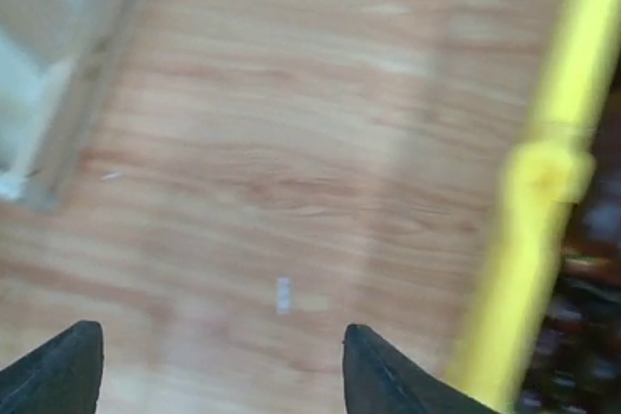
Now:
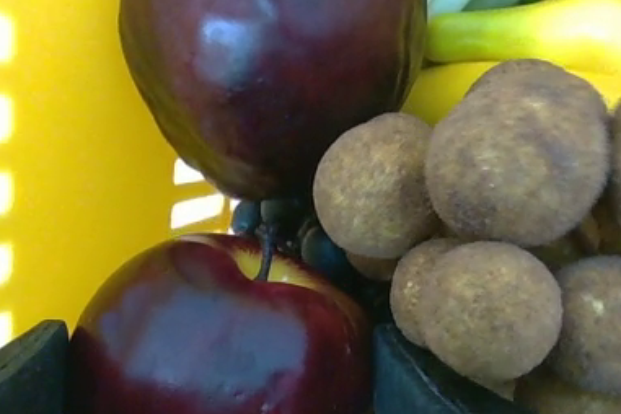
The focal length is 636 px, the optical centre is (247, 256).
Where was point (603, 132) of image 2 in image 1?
out of view
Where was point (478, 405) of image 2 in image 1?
on the gripper
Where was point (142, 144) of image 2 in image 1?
hidden
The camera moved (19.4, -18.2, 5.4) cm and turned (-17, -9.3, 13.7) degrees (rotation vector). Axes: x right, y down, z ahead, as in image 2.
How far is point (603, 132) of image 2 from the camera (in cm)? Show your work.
Match in image 1: out of view, so can't triangulate
Depth by eye ≈ 10.3 cm
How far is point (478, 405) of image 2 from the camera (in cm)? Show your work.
Match in image 1: it moves with the camera, so can't triangulate
Depth by eye ≈ 9.5 cm
